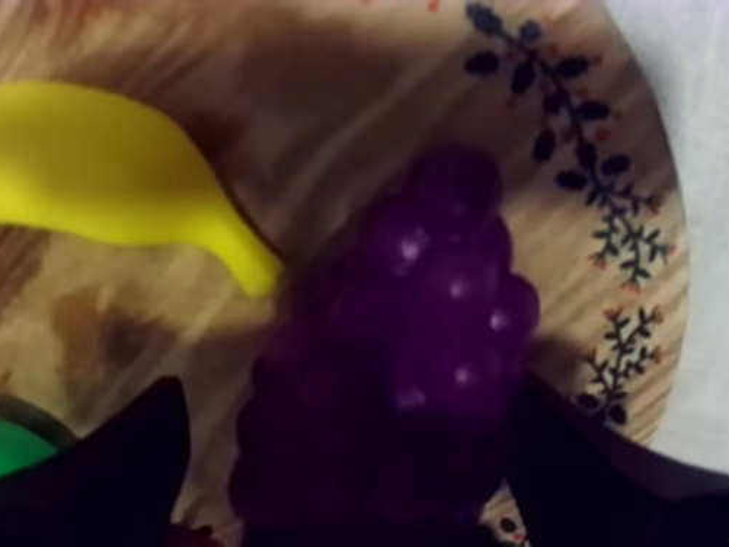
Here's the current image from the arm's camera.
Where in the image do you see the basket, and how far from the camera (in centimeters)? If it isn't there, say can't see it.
can't see it
How far away does point x=440, y=368 sit from the point where this was shot? Give it in centimeters.
10.3 cm
How far into the scene is point x=453, y=409, counting from the camera? Give it in centimeters.
10.5 cm
From where this photo was taken, how far away is the grapes at pixel x=418, y=320? Give it in centimeters. If it isn't there, say can't see it.
10.4 cm
Point to the board. If it isn't there, say can't see it.
x=278, y=89
